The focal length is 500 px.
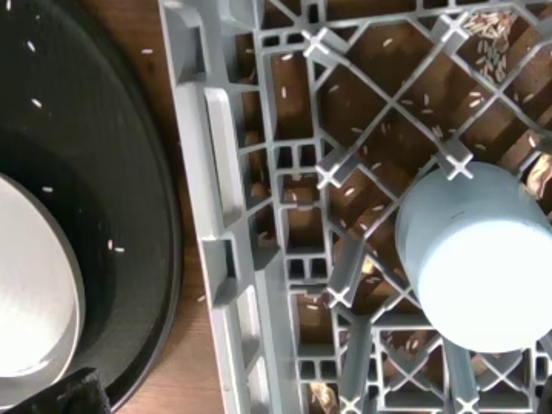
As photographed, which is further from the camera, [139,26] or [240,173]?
[139,26]

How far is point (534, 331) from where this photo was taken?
0.18m

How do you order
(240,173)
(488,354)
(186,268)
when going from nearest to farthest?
(240,173)
(488,354)
(186,268)

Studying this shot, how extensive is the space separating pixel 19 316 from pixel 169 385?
4.77 inches

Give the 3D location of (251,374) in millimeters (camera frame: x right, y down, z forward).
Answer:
(-12, 84, 251)

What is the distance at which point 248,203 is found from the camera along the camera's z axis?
0.906 feet

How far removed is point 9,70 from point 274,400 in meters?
0.27

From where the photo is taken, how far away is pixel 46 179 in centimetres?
34.6

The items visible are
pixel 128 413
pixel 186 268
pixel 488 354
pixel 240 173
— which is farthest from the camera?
pixel 128 413

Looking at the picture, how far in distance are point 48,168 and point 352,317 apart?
0.731 feet

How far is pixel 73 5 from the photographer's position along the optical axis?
0.31 metres

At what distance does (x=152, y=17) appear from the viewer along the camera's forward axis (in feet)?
1.01

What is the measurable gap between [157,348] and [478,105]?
253 mm

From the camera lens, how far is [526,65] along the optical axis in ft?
0.84

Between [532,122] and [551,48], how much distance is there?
4.0cm

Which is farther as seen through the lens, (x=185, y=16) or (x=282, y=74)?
(x=282, y=74)

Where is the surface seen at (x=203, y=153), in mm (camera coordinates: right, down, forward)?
(-30, -23, 215)

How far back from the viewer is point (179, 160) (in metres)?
0.32

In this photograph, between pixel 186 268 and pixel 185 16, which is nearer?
pixel 185 16

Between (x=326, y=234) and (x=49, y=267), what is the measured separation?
19.9cm

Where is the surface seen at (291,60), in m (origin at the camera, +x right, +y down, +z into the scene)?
(0.009, -0.083, 0.286)

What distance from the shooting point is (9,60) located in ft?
1.09

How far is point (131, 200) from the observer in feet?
1.09
